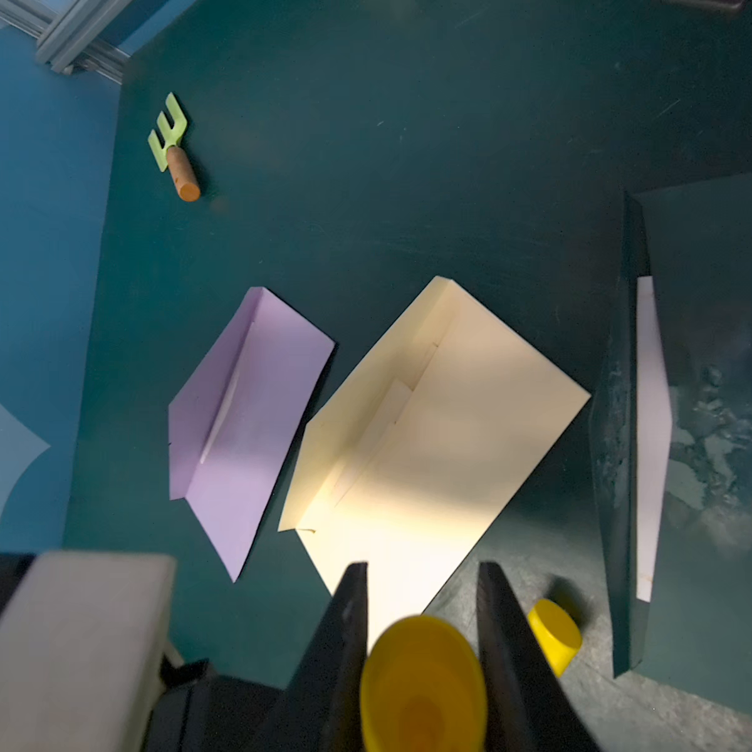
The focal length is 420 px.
**Question:** Using column numbers that increase to the right, is the column of the cream envelope near <433, 444> the bigger number compared with the purple envelope near <244, 422>?
**Answer:** yes

**Question:** Which of the purple envelope near <244, 422> or the cream envelope near <433, 444> does not have the other one to its right, from the camera's view?
**Answer:** the cream envelope

